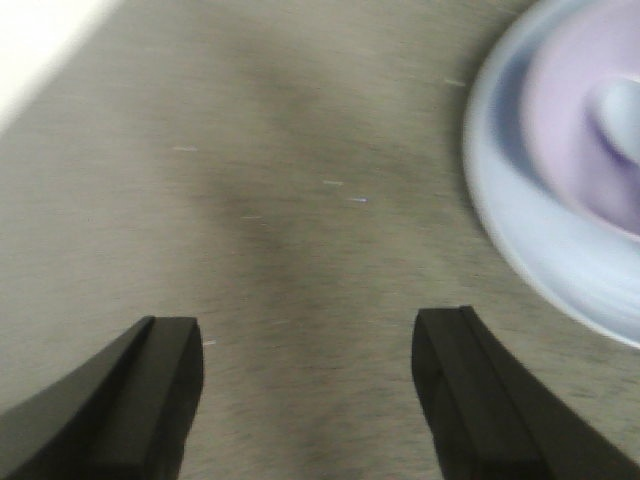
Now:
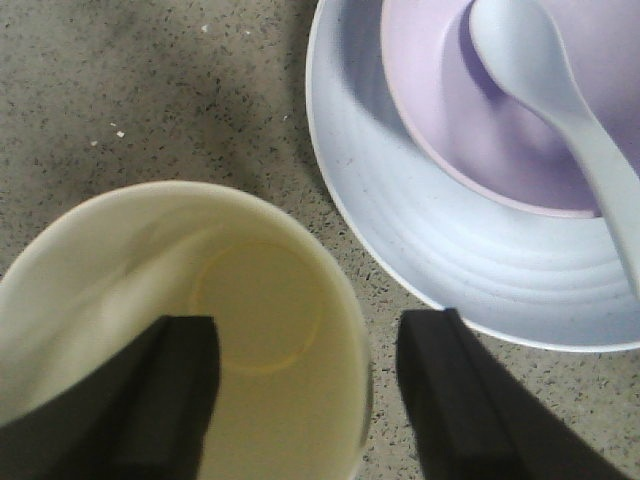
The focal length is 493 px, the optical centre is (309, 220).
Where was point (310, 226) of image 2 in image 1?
[467, 253]
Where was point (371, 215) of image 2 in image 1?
[518, 245]
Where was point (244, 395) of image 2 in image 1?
hidden
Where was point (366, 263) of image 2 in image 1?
[512, 285]
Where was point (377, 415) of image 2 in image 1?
hidden
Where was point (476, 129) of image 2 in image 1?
[609, 185]
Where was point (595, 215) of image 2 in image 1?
out of view
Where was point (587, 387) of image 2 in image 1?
out of view
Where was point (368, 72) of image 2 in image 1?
[519, 141]
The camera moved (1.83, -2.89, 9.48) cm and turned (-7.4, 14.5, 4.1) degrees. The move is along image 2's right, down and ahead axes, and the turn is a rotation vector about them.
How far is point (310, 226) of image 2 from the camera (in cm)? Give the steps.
In image 1: (467, 253)
Lens distortion: small
Without the rotation = (467, 253) rotated by (7.4, -14.5, -4.1) degrees = (337, 182)
Disparity in y = 182 - 226 = -44 px
Pixels from centre = 182 - 220 = -38 px
Depth = (focal length * move down - pixels from centre * move ahead) / disparity = (493 * (-2.89) - (-38) * 9.48) / (-44) = (-1424.77 - (-360.24)) / (-44) = -1064.53 / (-44) = 24.2 cm
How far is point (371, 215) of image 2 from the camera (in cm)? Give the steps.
In image 1: (518, 245)
Lens distortion: small
Without the rotation = (518, 245) rotated by (7.4, -14.5, -4.1) degrees = (382, 172)
Disparity in y = 172 - 215 = -43 px
Pixels from centre = 172 - 220 = -48 px
Depth = (focal length * move down - pixels from centre * move ahead) / disparity = (493 * (-2.89) - (-48) * 9.48) / (-43) = (-1424.77 - (-455.04)) / (-43) = -969.73 / (-43) = 22.6 cm
